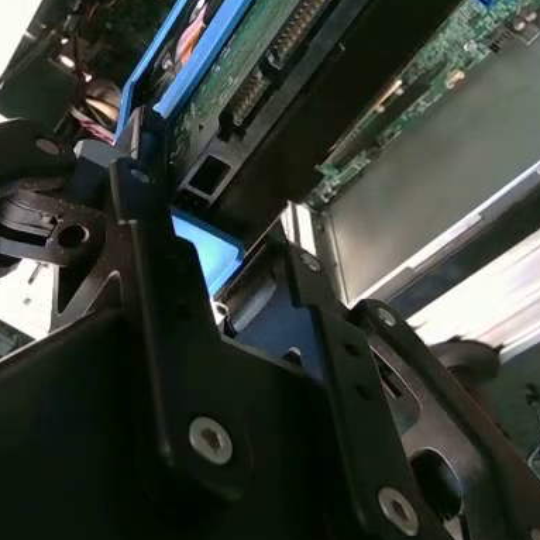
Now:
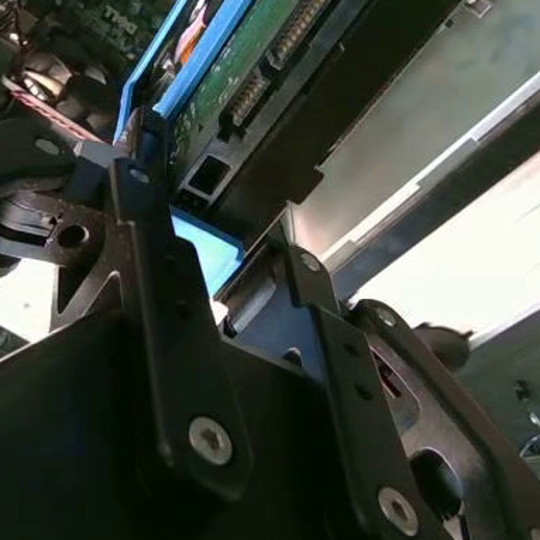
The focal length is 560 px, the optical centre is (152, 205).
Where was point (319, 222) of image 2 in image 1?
[364, 243]
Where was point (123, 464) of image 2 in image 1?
on the gripper
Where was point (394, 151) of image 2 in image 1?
[442, 175]
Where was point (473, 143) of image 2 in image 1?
[537, 176]
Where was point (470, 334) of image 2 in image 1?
[501, 348]
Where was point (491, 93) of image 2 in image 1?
out of view
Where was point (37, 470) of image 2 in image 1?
on the gripper
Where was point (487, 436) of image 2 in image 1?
on the gripper
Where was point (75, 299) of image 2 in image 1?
on the gripper
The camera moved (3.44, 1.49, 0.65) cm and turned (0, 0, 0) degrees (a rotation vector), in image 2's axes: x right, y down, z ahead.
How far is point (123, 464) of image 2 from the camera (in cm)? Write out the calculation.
In image 1: it moves with the camera, so can't triangulate
Depth by eye ≈ 6.6 cm
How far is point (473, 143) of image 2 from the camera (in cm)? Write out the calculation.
In image 1: (537, 176)
Lens distortion: too large to triangulate
Depth by eye ≈ 25.5 cm
